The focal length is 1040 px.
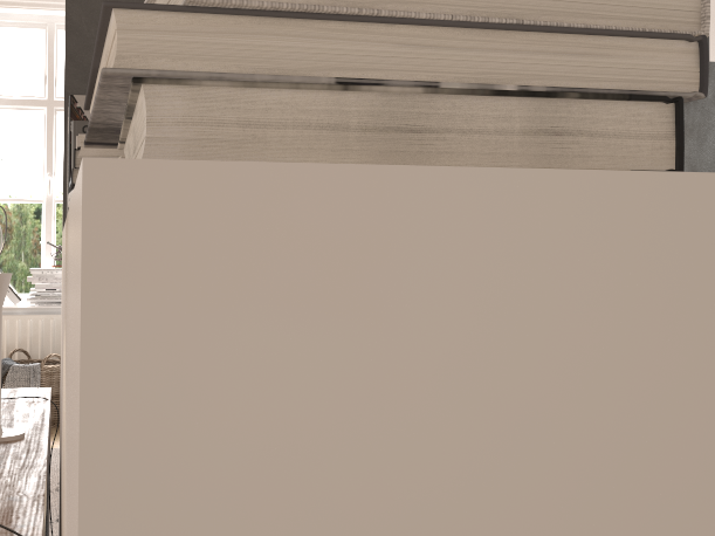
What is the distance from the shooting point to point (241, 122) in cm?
33

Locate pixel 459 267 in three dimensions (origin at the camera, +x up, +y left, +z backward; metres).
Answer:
(0.00, -0.03, -0.33)

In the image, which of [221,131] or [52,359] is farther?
[52,359]

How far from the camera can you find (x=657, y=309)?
348 mm

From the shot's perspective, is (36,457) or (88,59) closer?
(36,457)

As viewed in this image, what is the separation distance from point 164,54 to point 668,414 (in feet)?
0.66

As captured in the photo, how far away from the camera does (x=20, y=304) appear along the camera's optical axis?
21.0 ft

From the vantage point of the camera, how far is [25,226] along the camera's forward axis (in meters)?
6.49

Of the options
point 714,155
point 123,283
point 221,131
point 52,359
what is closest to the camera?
point 123,283

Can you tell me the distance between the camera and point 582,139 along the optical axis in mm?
361

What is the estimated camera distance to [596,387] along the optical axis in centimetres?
34

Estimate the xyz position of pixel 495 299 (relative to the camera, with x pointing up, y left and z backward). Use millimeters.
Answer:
(-10, -43, -332)

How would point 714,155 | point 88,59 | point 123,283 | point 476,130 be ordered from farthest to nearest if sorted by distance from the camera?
point 714,155, point 88,59, point 476,130, point 123,283

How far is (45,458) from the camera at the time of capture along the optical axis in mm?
1460

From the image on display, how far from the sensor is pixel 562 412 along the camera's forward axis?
1.11ft

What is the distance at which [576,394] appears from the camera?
341mm

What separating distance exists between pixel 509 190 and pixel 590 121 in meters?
0.05

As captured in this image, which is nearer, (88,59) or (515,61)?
(515,61)

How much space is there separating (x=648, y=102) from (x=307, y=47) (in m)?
0.12

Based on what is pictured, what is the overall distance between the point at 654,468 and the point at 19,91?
6624mm

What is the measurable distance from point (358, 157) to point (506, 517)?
124mm

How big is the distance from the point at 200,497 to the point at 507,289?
4.5 inches

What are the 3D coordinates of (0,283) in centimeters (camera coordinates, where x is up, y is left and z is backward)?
(-3, 56, -159)
